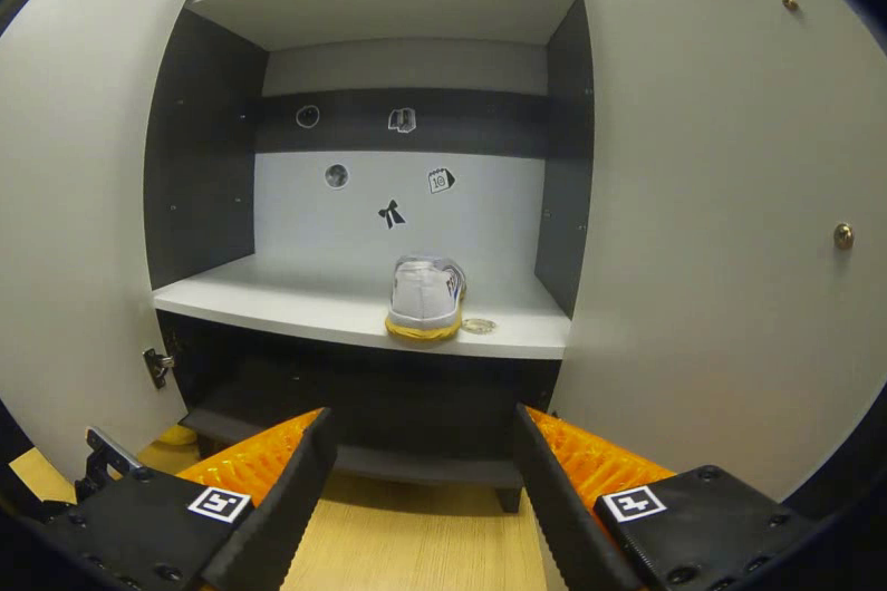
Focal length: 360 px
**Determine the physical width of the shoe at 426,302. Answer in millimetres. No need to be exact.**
61

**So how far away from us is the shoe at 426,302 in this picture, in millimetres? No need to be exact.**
302

